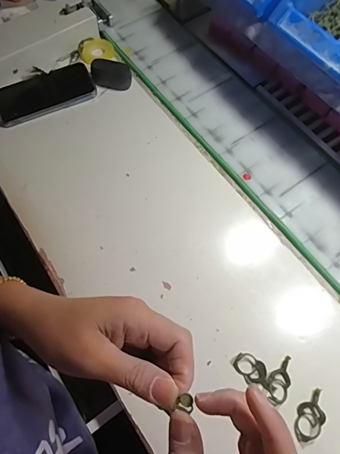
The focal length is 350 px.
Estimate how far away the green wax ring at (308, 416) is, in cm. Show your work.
Edge pixels: (318, 388), (303, 444)
Real size: about 5.7 cm
Apparent size = sqrt((318 - 303)^2 + (444 - 388)^2) = 58 px
Depth = focal length * real size / apparent size = 350 * 5.7 / 58 = 34.4 cm
